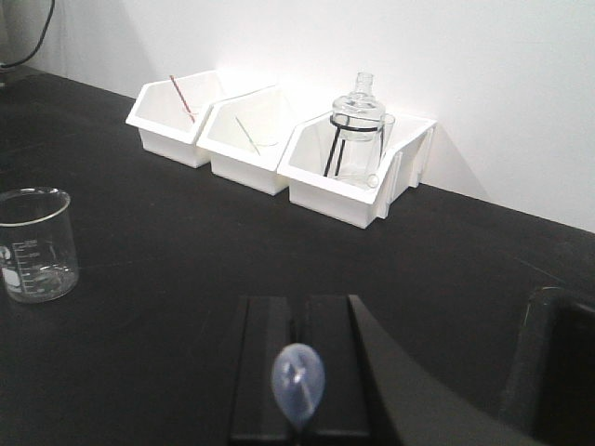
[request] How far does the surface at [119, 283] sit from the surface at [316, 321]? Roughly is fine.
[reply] 44 centimetres
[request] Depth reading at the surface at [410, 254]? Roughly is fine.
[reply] 58 centimetres
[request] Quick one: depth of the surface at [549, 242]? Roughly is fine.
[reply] 63 centimetres
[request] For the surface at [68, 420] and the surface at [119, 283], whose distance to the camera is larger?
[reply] the surface at [119, 283]
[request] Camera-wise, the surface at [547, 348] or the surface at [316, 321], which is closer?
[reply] the surface at [316, 321]
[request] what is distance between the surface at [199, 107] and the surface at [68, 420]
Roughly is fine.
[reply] 62 centimetres
